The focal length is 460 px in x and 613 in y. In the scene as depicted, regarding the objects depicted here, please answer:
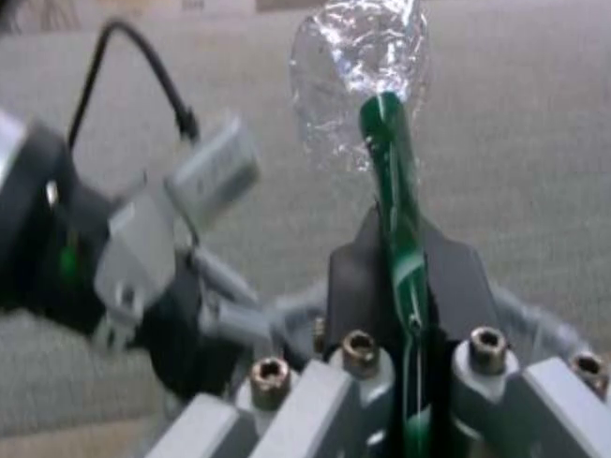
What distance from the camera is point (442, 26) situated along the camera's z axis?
6.589 ft

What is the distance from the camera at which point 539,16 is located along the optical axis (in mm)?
2050

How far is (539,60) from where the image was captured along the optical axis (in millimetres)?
1624

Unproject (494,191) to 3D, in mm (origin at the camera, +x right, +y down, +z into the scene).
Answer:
(439, -65, 1017)

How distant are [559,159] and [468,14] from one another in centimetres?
125.2

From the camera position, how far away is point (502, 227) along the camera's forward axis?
91.4 centimetres

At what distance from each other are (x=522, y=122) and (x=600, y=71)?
50.9 cm

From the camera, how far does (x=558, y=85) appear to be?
1.43m

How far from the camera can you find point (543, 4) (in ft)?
7.29

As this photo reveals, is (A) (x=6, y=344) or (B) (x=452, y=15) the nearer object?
(A) (x=6, y=344)

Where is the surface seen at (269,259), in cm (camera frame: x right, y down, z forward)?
(-6.9, 4.7, 92.6)

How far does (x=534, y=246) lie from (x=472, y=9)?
163.2 cm

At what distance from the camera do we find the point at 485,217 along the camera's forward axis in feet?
3.11

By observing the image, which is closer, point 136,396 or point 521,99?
point 136,396

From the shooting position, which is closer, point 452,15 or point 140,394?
point 140,394

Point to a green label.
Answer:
[387, 126]

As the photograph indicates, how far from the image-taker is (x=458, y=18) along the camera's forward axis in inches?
82.76

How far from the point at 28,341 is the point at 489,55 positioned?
1605mm
